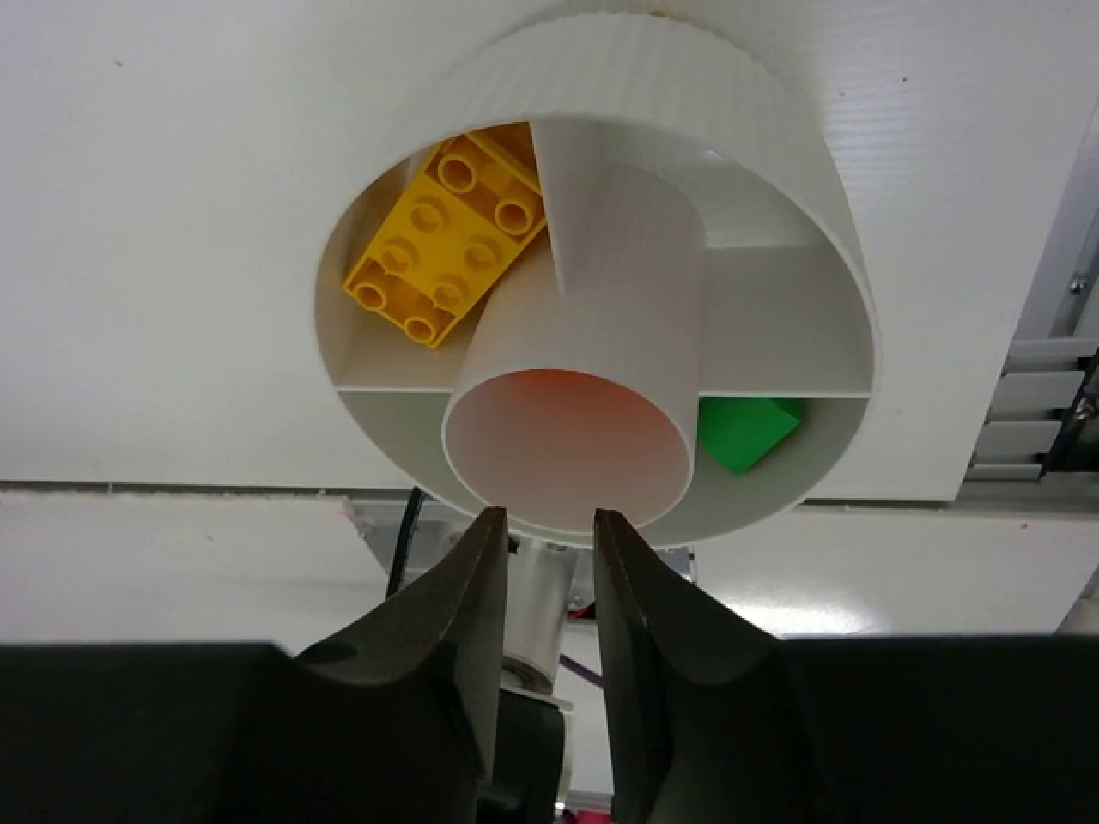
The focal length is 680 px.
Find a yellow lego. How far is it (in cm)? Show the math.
Position in the image: (467, 213)
Edges: (405, 189), (512, 261)
Size in the image = √((512 - 405)² + (261 - 189)²) = 129 px
Physical size ≈ 3.1 cm
Depth = focal length × physical size / size in the image = 680 × 3.1 / 129 = 16.3 cm
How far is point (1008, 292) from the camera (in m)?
0.241
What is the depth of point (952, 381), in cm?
27.3
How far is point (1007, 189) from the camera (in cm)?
21.5
